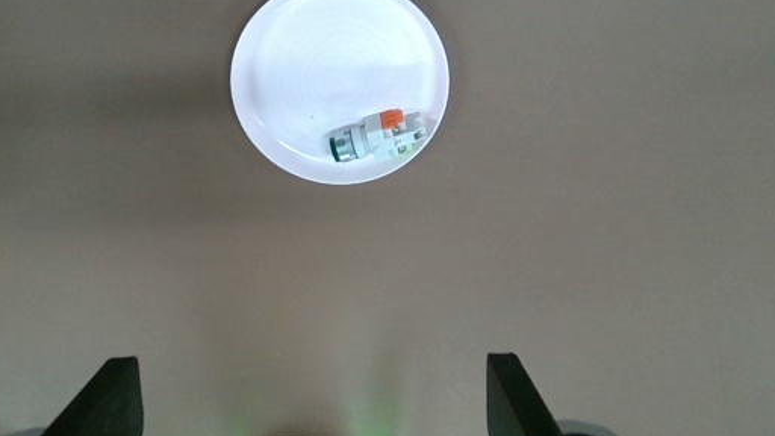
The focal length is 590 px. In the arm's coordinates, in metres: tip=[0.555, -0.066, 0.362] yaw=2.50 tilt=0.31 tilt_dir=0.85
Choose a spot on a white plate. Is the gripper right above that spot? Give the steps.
White plate: pixel (338, 50)
Going straight down, the gripper lands at: (346, 43)
Offset right in the picture ≈ -0.007 m
Offset up in the picture ≈ -0.008 m
Picture right, in the arm's axes = (cos(yaw), sin(yaw)) = (cos(2.50), sin(2.50)) = (-0.801, 0.598)
Picture up, in the arm's axes = (-sin(yaw), cos(yaw)) = (-0.598, -0.801)
Move = offset right * picture right + offset up * picture up = -0.007 * (-0.801, 0.598) + (-0.008) * (-0.598, -0.801) = (0.010, 0.002) m
Target = tip + move = (0.555, -0.066) + (0.010, 0.002) = (0.565, -0.064) m
Length of the move = sqrt(0.010^2 + 0.002^2) = 0.010 m
Lined up (within 0.02 m)? 0.010 < 0.02, so yes
